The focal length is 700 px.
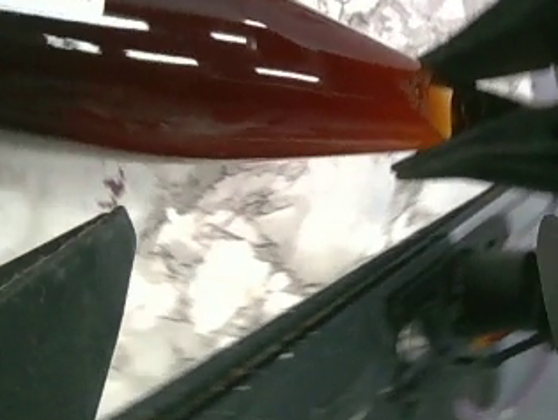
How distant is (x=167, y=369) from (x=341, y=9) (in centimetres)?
25.9

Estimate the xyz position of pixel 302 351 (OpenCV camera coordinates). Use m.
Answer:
(0.014, 0.080, 0.407)

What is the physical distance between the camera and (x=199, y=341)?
1.158 feet

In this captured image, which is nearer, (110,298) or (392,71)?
(110,298)

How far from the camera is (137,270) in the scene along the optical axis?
0.330m

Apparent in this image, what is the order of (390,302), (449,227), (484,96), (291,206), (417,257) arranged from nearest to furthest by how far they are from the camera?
1. (484,96)
2. (291,206)
3. (390,302)
4. (417,257)
5. (449,227)

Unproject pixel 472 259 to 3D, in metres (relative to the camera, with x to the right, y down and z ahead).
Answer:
(0.146, 0.038, 0.519)

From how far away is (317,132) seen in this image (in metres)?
0.251

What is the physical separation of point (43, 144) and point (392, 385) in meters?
0.276

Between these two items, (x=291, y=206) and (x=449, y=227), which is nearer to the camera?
(x=291, y=206)

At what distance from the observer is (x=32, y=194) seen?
0.296 m

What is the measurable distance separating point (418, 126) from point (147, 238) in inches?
5.52

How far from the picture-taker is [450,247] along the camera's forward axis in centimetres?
53.6

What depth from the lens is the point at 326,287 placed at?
16.85 inches

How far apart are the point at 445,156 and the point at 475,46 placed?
0.046 meters

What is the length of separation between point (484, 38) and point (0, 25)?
0.173m

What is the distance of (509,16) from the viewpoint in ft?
0.836

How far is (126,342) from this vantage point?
324 millimetres

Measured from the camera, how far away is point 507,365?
58.6 cm

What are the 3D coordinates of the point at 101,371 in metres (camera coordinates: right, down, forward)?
(-0.033, 0.030, 0.139)

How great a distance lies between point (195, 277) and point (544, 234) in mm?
233

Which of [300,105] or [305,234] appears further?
[305,234]

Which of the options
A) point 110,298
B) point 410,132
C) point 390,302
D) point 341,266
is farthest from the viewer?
point 390,302
